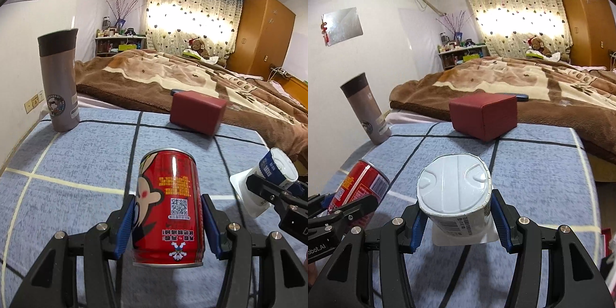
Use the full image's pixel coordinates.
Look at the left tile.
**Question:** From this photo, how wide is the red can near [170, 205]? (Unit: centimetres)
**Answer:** Around 4.7 centimetres, I'd say.

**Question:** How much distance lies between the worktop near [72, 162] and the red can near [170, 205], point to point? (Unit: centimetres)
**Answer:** They're about 19.0 centimetres apart.

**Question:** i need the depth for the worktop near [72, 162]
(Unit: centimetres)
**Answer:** Its depth is about 20.2 centimetres.

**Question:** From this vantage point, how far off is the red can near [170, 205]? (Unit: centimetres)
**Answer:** The red can near [170, 205] sits about 9.0 centimetres away.

